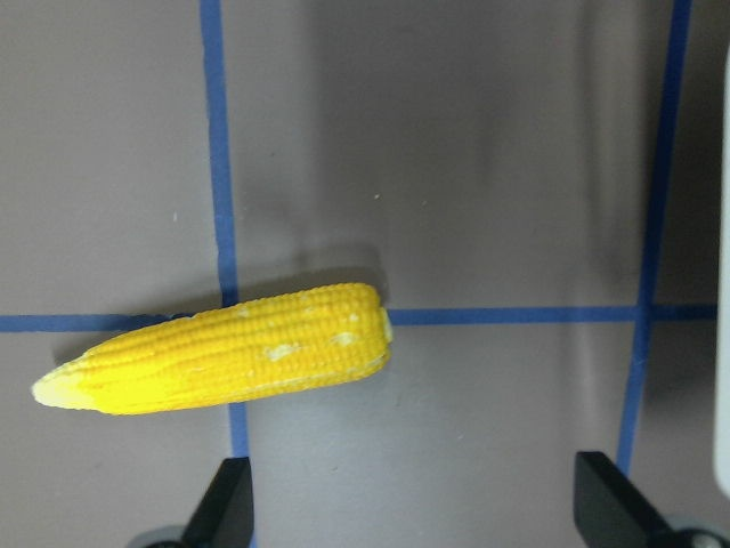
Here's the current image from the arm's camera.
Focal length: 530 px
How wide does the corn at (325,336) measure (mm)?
46 millimetres.
